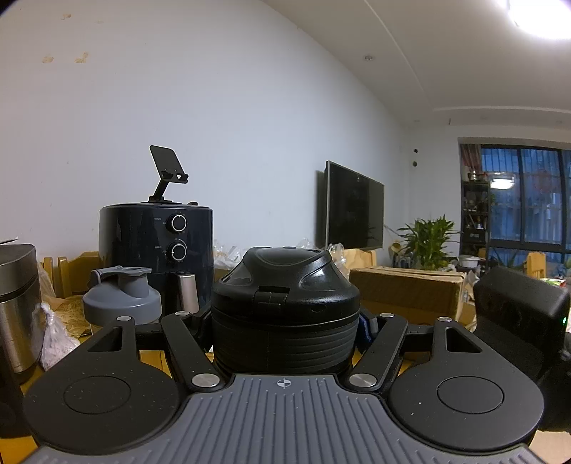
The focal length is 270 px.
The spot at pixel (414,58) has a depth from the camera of 1.52 m.
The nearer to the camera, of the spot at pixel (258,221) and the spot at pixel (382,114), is the spot at pixel (258,221).
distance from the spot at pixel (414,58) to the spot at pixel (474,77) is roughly 0.64 m
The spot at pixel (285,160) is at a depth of 1.36 m.
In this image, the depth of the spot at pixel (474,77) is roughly 1.53 m.
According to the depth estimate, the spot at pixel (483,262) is 2.48 m from the camera.
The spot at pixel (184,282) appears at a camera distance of 0.45 m.
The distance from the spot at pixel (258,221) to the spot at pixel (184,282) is 0.82 m.
